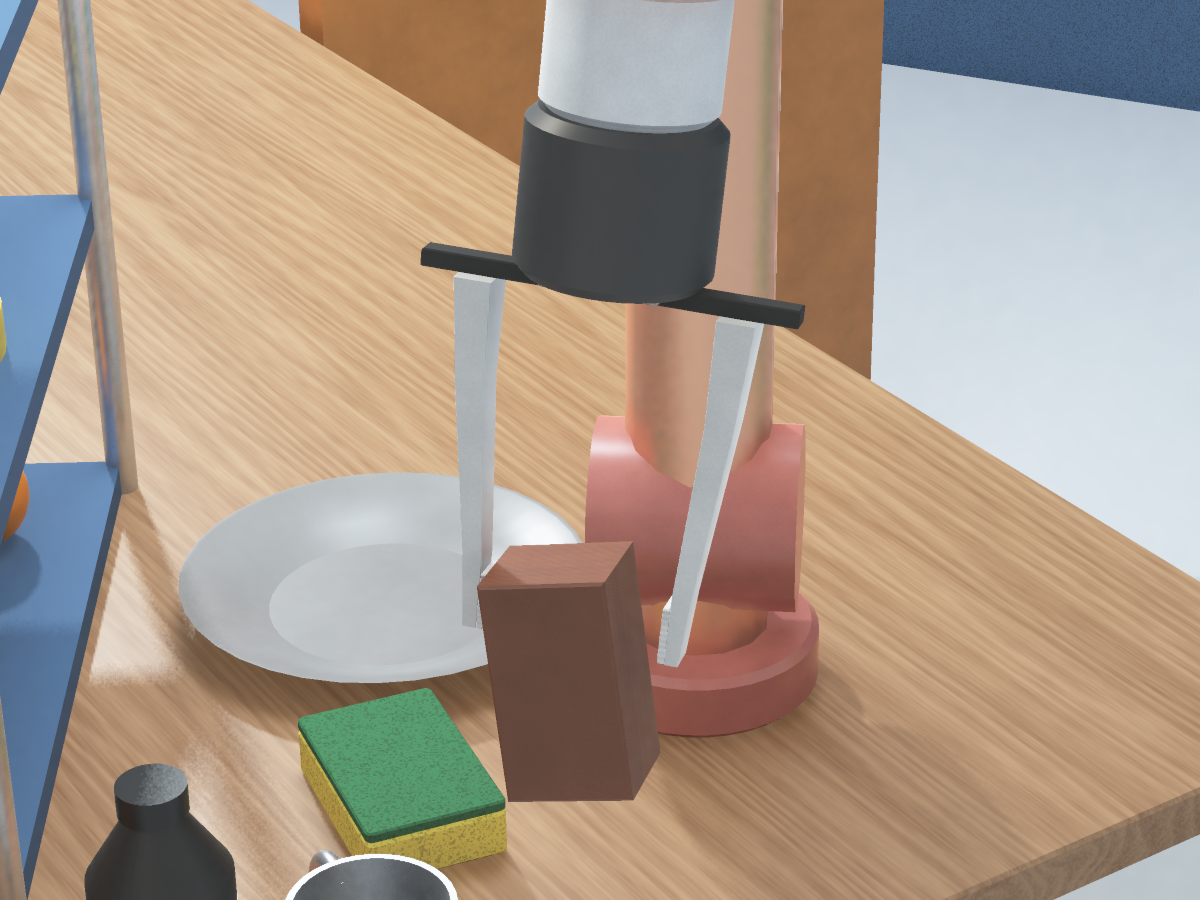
Between the block @ (x=569, y=672) and the plate @ (x=352, y=577), the greater distance from the camera belongs to the plate.
A straight line from the block @ (x=569, y=672) to the plate @ (x=352, y=577) would be 0.7 m long.
The distance from the camera to the surface at (x=329, y=343) is 1.9 m.
Going straight from the surface at (x=329, y=343) to the sponge @ (x=403, y=781) covers 0.5 m.
From the viewpoint of this photo, the sponge @ (x=403, y=781) is 1.4 m away.
